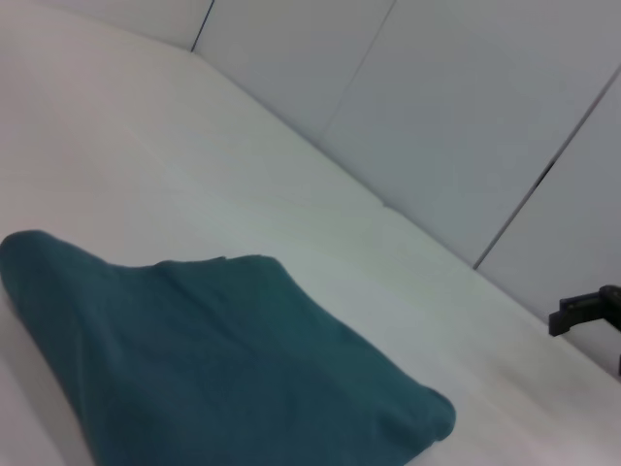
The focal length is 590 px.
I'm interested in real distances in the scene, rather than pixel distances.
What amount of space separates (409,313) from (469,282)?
0.249m

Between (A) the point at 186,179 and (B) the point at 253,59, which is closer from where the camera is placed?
(A) the point at 186,179

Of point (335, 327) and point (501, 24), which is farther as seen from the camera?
point (501, 24)

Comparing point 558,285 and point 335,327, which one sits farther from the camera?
point 558,285

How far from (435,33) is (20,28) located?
622 millimetres

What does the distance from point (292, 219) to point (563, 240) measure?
41.9 centimetres

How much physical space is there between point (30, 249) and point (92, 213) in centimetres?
12.1

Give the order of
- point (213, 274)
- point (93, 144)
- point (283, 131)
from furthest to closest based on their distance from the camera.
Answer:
point (283, 131) → point (93, 144) → point (213, 274)

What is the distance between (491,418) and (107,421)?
1.179 feet

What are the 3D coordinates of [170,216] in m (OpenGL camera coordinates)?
(-0.127, 0.018, -0.560)

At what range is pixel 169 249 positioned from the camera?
50.5 centimetres

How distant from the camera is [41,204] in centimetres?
46.8

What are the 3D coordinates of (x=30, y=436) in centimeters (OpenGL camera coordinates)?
(-13.2, -9.7, -28.8)

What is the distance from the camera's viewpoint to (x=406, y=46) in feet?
3.285

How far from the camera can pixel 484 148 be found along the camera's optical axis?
0.927 metres

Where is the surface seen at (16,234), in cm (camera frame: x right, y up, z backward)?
(-18.5, 0.1, -38.5)

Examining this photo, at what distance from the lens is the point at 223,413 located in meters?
0.366

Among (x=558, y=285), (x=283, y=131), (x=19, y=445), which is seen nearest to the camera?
(x=19, y=445)

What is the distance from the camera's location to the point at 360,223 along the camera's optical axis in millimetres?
847

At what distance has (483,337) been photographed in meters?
0.706

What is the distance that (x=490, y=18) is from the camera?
912 millimetres

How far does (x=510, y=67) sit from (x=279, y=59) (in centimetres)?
45.7

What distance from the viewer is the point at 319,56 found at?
3.637 feet
